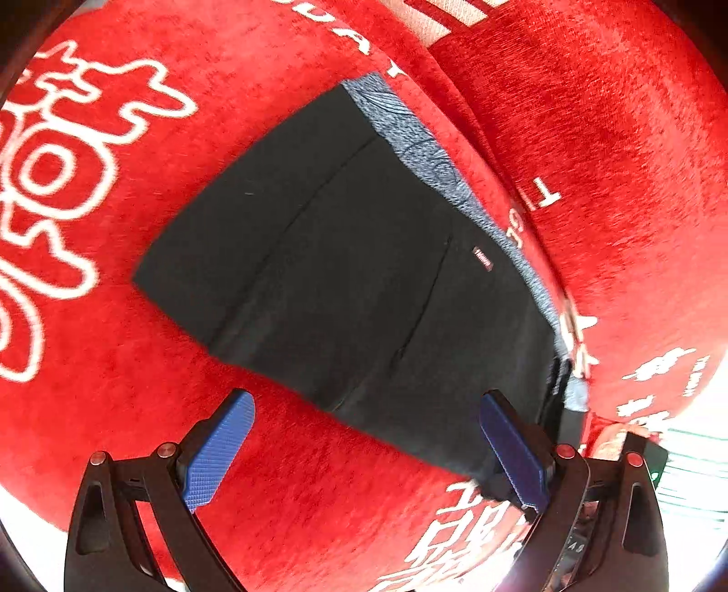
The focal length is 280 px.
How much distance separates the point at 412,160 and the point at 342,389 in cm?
15.0

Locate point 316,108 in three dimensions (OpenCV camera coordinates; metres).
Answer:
(-0.026, -0.110, 0.126)

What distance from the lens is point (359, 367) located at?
0.467ft

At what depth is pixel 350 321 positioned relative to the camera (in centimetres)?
14.0

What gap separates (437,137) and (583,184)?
16.8 cm

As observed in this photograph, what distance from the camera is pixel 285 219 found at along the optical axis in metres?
0.120

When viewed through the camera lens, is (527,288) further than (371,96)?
Yes

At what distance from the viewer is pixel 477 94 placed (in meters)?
0.187

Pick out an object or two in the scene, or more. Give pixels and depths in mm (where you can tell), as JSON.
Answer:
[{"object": "blue-grey patterned waistband", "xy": [410, 137], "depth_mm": 167}, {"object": "red cloth", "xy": [114, 410]}]

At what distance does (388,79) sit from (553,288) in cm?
35.0

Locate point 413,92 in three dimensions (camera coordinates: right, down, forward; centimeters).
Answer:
(4.1, -17.5, 17.8)

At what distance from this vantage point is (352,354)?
0.461 ft

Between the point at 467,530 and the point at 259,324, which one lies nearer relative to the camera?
the point at 259,324

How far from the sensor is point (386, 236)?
15.5 cm

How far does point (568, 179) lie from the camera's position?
20.9 centimetres

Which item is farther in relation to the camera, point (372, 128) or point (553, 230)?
point (553, 230)

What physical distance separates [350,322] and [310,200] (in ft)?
0.209

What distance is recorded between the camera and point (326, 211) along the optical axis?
13.3 centimetres
